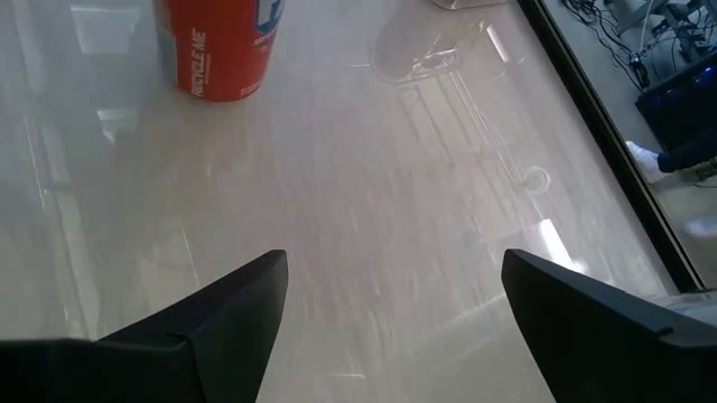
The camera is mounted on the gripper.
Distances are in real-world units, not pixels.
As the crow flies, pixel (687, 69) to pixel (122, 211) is 301 cm.
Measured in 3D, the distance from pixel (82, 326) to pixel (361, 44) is 28 cm.
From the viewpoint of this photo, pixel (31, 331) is 16 cm away.
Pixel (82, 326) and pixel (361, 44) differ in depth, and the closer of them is pixel (82, 326).
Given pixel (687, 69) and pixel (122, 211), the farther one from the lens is pixel (687, 69).
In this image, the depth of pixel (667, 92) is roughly 230 cm.
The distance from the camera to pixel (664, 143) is 237 cm.
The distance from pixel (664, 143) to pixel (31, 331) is 309 cm.
